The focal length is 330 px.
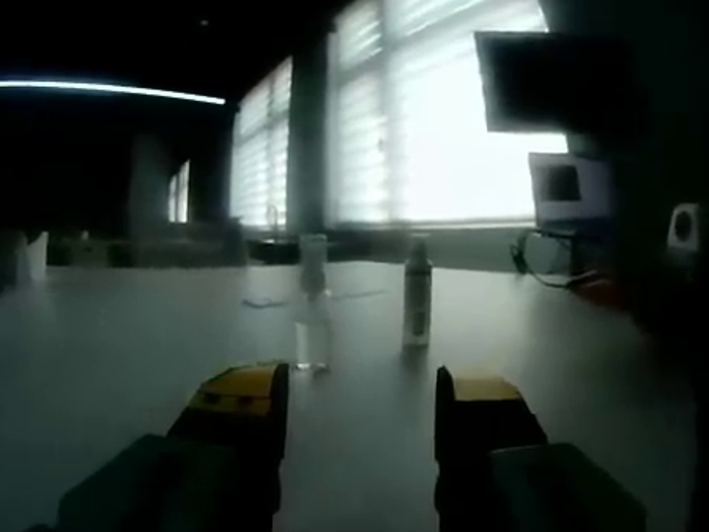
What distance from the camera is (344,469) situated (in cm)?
15.2

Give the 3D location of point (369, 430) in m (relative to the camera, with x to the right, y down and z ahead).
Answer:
(0.010, 0.104, 0.193)

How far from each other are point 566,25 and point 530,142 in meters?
0.59

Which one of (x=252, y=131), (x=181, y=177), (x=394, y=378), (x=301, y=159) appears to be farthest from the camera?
(x=181, y=177)

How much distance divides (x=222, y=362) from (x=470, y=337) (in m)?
0.27

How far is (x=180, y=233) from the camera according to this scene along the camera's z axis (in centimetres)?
109.3

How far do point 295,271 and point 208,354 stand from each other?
74.8cm

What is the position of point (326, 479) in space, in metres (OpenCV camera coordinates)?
(-0.013, 0.109, 0.144)

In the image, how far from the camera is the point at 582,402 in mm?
186

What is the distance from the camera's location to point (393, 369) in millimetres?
295

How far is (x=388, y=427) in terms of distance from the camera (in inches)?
7.74

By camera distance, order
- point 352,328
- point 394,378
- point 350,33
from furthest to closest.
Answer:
point 350,33 → point 352,328 → point 394,378

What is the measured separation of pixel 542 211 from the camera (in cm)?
90.3

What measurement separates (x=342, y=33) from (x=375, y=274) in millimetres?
2288

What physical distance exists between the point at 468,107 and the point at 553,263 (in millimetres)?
896

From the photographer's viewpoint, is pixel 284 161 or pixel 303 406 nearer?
pixel 303 406

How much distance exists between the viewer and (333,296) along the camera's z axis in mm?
655

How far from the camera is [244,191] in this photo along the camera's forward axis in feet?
12.65

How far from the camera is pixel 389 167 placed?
196.8cm

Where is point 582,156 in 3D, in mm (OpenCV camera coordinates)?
(773, -339, 891)

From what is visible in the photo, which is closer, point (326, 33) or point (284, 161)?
point (326, 33)

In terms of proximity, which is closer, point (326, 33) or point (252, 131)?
point (326, 33)

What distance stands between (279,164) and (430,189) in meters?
1.89
